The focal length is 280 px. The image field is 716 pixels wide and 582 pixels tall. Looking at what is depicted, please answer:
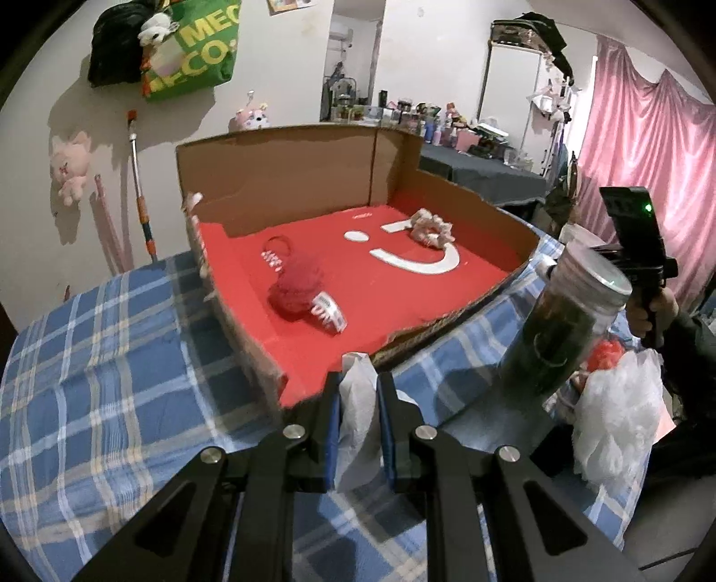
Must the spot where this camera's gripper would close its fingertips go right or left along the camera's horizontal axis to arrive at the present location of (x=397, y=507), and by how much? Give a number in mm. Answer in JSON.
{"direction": "right", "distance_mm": 23}

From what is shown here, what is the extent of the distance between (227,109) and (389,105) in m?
0.840

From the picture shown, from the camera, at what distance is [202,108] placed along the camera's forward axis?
70.3cm

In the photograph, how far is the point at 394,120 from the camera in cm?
106.2

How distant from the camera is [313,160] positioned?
32.9 cm

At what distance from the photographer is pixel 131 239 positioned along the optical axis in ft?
2.646

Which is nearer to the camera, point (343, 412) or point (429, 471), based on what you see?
point (429, 471)

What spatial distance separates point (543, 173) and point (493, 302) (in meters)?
2.205

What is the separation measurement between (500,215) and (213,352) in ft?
1.241

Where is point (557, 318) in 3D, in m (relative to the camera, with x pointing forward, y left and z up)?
(0.141, -0.126, -0.004)

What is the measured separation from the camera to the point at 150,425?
5.44 inches

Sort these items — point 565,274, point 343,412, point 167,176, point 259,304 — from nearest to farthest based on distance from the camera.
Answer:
1. point 343,412
2. point 565,274
3. point 259,304
4. point 167,176

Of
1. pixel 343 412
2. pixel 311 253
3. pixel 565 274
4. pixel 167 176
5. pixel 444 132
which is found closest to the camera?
pixel 343 412

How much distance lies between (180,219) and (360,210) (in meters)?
0.932

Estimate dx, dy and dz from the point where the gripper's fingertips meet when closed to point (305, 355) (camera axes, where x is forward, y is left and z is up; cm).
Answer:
(7.1, 4.0, 0.2)

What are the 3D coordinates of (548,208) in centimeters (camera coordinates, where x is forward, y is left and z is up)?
(172.3, -154.1, 83.1)

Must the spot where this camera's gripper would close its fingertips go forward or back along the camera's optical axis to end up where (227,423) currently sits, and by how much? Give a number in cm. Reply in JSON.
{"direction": "forward", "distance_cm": 2.4}

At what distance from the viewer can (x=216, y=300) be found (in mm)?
153

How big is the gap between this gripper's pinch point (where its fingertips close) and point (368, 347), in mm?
81

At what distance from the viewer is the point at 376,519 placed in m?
0.123

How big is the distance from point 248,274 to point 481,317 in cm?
23.9

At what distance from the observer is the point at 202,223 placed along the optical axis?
0.279 m

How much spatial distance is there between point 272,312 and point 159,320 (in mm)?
115

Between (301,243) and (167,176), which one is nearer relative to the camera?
(301,243)

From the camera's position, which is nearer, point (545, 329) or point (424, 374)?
point (545, 329)

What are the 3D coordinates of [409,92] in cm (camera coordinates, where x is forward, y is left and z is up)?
(117.5, -28.6, 123.8)

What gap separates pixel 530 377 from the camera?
167mm
